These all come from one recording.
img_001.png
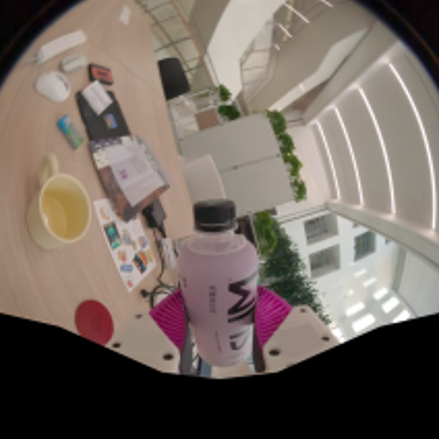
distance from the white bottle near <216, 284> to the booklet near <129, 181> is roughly 42.4 centimeters
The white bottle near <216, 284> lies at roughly 9.7 centimeters from the camera.
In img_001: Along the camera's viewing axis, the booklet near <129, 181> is 42.4 centimeters out.
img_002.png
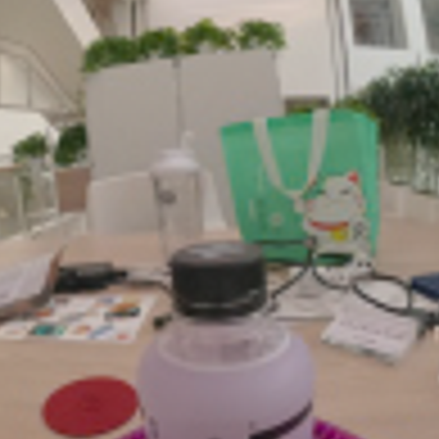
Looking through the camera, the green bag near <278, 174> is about 67.0 centimeters away.
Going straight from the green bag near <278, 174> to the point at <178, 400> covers 60.2 centimeters.
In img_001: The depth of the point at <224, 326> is 10.7 centimeters.
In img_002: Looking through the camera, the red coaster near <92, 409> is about 30.0 centimeters away.
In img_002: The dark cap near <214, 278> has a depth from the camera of 9.5 centimeters.
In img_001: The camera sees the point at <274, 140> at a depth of 261.3 centimeters.
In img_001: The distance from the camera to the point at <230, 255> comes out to 9.8 centimeters.
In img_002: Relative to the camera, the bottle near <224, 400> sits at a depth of 8.9 centimeters.
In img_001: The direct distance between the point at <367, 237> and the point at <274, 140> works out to 527.6 centimeters.
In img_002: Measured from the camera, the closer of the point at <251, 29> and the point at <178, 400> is the point at <178, 400>.
